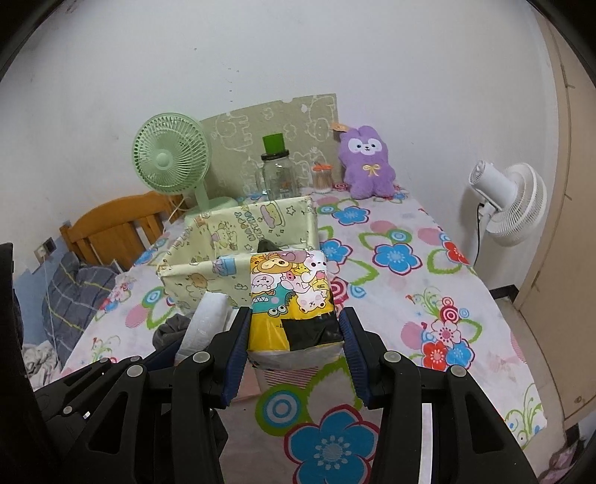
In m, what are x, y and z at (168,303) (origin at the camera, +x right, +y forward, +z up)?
(-0.216, 0.338, -0.081)

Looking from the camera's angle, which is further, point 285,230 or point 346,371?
point 285,230

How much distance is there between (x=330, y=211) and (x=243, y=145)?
0.35m

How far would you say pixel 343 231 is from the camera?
1.412 feet

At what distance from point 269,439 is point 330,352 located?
13.6 centimetres

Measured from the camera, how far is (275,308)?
11.6 cm

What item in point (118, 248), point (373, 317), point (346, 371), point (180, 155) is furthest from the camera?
point (118, 248)

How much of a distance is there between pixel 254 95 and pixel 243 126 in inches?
4.06

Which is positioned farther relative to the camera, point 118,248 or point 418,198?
point 118,248

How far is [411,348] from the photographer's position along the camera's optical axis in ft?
0.69

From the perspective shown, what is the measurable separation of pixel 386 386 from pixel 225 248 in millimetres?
364

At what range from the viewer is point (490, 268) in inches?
32.76

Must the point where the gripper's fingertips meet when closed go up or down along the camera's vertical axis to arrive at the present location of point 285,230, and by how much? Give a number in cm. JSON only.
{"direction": "up", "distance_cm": 7.6}

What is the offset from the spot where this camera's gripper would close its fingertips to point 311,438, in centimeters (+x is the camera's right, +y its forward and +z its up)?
(1.3, 2.5, -12.5)

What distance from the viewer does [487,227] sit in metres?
0.54

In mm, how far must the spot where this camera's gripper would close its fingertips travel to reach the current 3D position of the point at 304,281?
22

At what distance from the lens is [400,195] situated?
53.6cm

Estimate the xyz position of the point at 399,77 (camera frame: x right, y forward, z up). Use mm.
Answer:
(300, 469, 517)

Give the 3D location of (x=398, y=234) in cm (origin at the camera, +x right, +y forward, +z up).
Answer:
(18.8, 39.1, 3.8)

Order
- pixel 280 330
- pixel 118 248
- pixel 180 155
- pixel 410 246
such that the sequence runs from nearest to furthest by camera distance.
pixel 280 330 → pixel 410 246 → pixel 180 155 → pixel 118 248

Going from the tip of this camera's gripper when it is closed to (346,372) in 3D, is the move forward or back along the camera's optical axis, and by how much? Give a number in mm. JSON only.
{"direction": "forward", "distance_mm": 76}

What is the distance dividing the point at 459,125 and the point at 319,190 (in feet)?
1.76

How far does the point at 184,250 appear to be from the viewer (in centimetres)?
30.5

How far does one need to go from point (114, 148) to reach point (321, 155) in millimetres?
785

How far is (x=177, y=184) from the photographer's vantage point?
484mm

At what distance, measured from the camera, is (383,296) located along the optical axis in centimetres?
27.9

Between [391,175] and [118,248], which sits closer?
[391,175]
